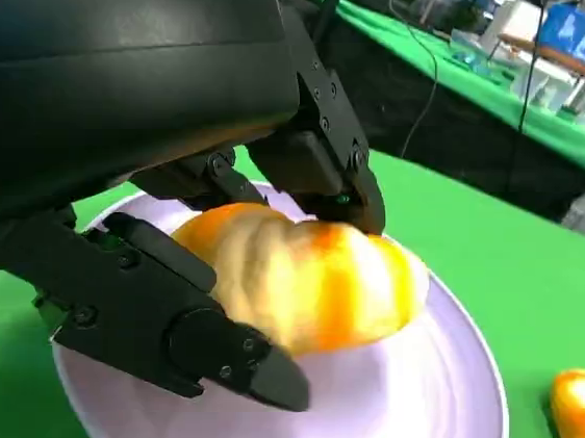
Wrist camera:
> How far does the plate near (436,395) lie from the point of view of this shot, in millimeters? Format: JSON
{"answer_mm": 187}
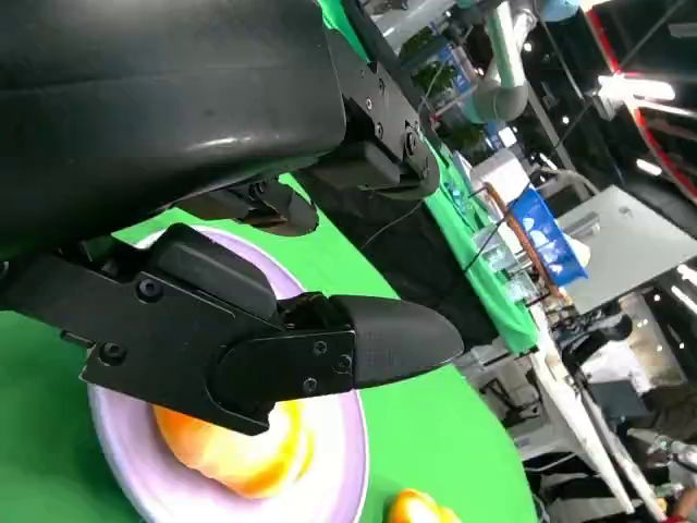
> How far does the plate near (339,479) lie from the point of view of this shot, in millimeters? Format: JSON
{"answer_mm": 269}
